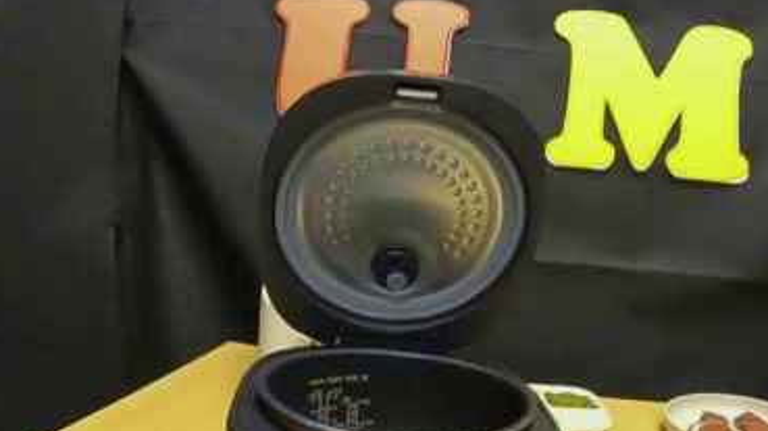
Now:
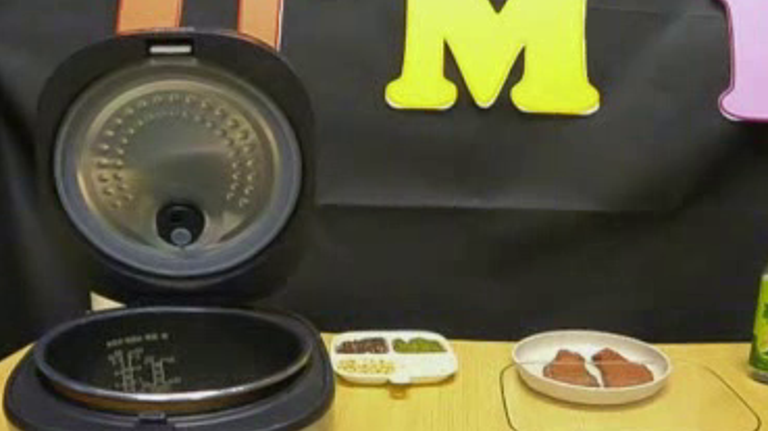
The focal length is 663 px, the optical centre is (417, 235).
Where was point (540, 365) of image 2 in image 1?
[688, 425]
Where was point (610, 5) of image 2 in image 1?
[763, 75]
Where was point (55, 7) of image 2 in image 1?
[217, 33]
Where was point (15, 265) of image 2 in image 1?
[155, 288]
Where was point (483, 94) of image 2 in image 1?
[640, 157]
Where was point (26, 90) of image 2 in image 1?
[185, 115]
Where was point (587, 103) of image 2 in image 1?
[738, 172]
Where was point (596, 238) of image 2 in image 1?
[736, 303]
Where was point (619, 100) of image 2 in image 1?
[766, 171]
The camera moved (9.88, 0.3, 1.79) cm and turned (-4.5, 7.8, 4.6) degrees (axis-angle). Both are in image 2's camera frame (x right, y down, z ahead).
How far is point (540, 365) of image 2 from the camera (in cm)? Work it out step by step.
Same point in image 1: (688, 425)
Lens distortion: too large to triangulate
Depth by eye ~ 79.3 cm
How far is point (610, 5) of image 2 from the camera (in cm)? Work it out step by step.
Same point in image 1: (763, 75)
Lens distortion: too large to triangulate
Depth by eye ~ 98.0 cm
